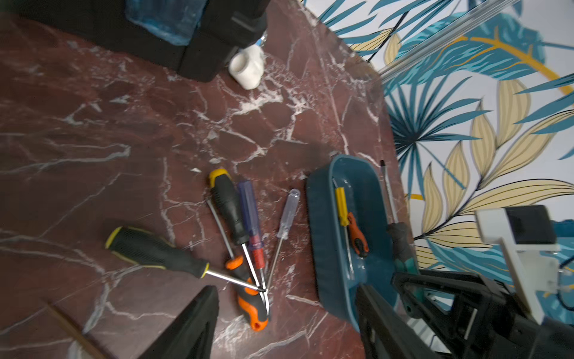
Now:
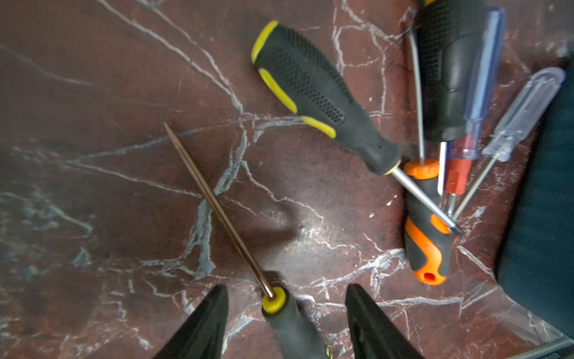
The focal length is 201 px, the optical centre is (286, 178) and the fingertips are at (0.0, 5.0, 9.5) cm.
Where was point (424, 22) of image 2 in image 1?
[213, 195]
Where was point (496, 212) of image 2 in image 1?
[304, 264]
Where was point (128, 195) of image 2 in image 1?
out of view
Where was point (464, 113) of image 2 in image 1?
[247, 228]
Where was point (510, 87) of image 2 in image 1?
[280, 200]
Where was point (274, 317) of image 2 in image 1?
out of view
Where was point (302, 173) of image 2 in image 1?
[154, 293]
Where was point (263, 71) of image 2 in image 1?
[114, 252]
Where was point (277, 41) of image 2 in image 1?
[119, 239]
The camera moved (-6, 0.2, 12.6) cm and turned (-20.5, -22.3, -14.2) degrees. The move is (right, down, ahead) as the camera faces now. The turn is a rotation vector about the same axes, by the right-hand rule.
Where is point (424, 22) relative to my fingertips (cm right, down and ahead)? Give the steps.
In image 1: (213, 195)
Lens distortion: small
Without the rotation = (213, 195) rotated by (20.5, 22.3, 14.2) degrees = (300, 114)
Shift in x = 300 − 424 = -124 px
Pixels from centre = 300 − 286 = 14 px
Depth = (focal length × move right − pixels from centre × move ahead) ÷ shift = (201 × (-6) − 14 × 12.6) ÷ (-124) = (-1206 − 176.4) ÷ (-124) = -1382.4 ÷ (-124) = 11.1 cm
Right of the camera ≈ 7.6 cm
Down from the camera ≈ -8.1 cm
From the fingertips = (right, down, depth) − fingertips = (7.6, -8.1, 11.1) − (0.0, 5.0, 9.5) = (7.6, -13.1, 1.6) cm
Is that point where the fingertips would close? no
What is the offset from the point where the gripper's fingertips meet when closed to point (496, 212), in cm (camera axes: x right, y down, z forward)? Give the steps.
In image 1: (304, 264)
Lens distortion: small
Without the rotation = (304, 264) rotated by (20.5, 22.3, 14.2) degrees = (370, 203)
Shift in x = 370 − 496 = -126 px
Pixels from centre = 370 − 286 = 84 px
Depth = (focal length × move right − pixels from centre × move ahead) ÷ shift = (201 × (-6) − 84 × 12.6) ÷ (-126) = (-1206 − 1058.4) ÷ (-126) = -2264.4 ÷ (-126) = 18.0 cm
Right of the camera ≈ 18.9 cm
Down from the camera ≈ 2.8 cm
From the fingertips = (right, down, depth) − fingertips = (18.9, 2.8, 18.0) − (0.0, 5.0, 9.5) = (18.9, -2.2, 8.5) cm
Is that point where the fingertips would close? no
